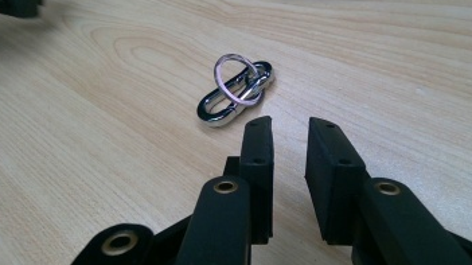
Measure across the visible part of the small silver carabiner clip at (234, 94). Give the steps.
True size ≈ 3.9 cm
Edges: (221, 125), (249, 61)
Size in the image = sqrt((249 - 221)^2 + (125 - 61)^2) = 70 px
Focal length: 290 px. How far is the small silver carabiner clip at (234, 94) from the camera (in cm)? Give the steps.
Depth = focal length * true size / size in the image = 290 * 3.9 / 70 = 16.2 cm
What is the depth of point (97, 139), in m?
0.167
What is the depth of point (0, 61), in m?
0.230
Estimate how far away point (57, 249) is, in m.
0.136
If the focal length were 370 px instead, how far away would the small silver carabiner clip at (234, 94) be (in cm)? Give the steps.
Depth = focal length * true size / size in the image = 370 * 3.9 / 70 = 20.6 cm
